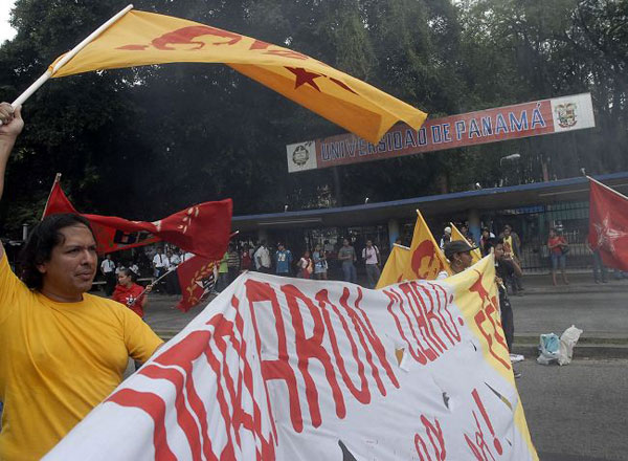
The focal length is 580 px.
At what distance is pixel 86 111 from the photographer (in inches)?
830

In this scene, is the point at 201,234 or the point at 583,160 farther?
the point at 583,160

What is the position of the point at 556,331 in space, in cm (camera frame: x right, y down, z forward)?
(382, 159, 920)

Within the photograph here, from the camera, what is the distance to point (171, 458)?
58.5 inches

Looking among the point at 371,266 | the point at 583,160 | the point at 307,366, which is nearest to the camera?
the point at 307,366

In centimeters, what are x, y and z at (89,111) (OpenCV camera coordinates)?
(-813, -430, 2112)

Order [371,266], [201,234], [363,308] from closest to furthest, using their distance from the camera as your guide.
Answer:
1. [363,308]
2. [201,234]
3. [371,266]

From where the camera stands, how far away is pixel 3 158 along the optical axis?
1946 millimetres

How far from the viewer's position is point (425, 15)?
20.8m

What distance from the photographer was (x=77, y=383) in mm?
2051

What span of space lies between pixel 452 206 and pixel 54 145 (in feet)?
46.4

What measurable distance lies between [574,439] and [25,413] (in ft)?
13.6

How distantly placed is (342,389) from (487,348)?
1885 mm

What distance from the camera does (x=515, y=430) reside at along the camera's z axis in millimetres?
3482

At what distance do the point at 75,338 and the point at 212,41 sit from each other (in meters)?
1.53

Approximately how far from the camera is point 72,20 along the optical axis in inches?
790

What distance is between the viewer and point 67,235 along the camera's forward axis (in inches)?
86.7

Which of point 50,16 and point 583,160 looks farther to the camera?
point 583,160

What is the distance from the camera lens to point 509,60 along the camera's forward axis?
2689cm

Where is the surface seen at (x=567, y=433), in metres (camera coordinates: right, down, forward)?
(2.07, 1.66, 4.77)

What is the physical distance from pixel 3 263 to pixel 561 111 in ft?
58.4

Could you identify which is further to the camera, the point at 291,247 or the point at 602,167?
the point at 602,167

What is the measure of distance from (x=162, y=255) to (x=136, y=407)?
19.0m
